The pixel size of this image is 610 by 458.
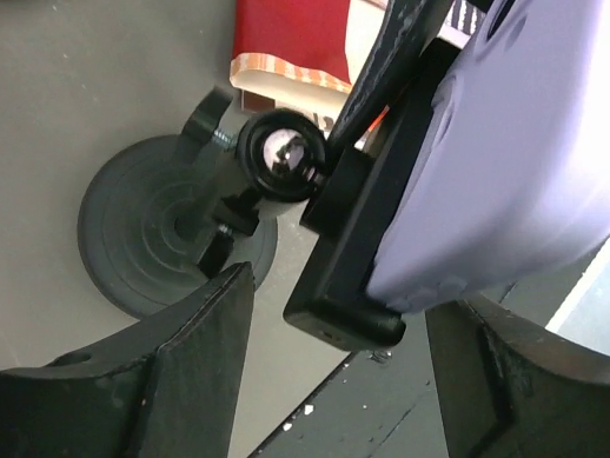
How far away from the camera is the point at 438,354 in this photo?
121 millimetres

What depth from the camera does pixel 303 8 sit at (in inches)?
12.58

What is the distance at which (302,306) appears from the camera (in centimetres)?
10.9

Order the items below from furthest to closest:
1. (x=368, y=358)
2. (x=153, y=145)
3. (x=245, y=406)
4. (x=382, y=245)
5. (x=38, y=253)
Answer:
(x=368, y=358), (x=245, y=406), (x=153, y=145), (x=38, y=253), (x=382, y=245)

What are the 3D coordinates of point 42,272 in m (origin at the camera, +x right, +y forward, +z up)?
(-0.139, 0.252, -0.023)

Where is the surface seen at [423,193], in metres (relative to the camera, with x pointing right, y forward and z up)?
(0.022, 0.086, 0.007)

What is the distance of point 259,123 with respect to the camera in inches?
4.84

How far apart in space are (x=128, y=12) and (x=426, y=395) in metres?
0.33

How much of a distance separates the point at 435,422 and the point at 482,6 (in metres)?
0.30

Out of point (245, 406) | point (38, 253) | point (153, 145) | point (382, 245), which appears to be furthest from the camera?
point (245, 406)

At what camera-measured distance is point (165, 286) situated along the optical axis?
0.885ft

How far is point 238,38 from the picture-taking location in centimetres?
29.2

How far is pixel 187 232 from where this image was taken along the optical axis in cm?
27.2

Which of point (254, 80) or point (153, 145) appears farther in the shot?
point (254, 80)

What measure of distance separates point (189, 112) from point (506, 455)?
10.38 inches

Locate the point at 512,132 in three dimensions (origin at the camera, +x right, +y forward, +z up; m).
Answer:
(0.025, 0.054, 0.012)

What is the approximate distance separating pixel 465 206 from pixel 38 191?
25.4cm

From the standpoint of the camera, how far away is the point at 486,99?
70mm

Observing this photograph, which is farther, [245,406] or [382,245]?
[245,406]

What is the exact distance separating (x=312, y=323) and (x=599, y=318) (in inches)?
17.36

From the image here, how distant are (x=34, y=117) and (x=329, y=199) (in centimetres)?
21.0

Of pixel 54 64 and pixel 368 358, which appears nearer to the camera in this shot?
pixel 54 64

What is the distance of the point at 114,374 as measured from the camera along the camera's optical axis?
0.06m
